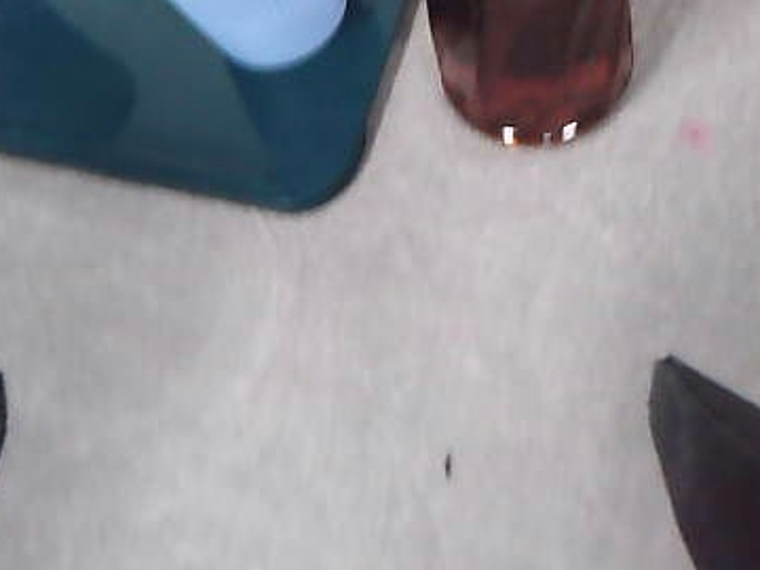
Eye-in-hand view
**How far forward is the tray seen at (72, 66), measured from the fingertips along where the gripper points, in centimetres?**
27.2 cm along the approach axis.

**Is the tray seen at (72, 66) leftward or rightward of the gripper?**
Left, I think.

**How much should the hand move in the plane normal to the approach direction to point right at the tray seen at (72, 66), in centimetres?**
You'd move 10.4 cm to the left and 3.1 cm down.

